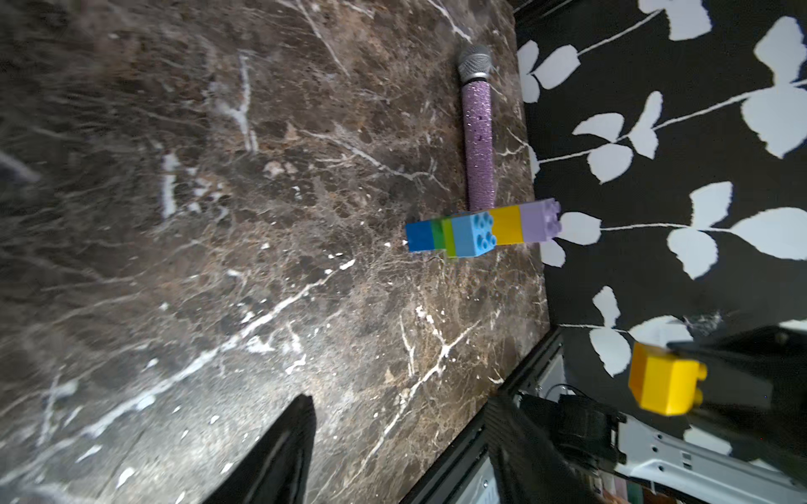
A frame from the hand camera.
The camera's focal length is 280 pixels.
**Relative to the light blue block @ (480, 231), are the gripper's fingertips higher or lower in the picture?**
lower

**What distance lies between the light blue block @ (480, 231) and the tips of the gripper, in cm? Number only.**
16.5

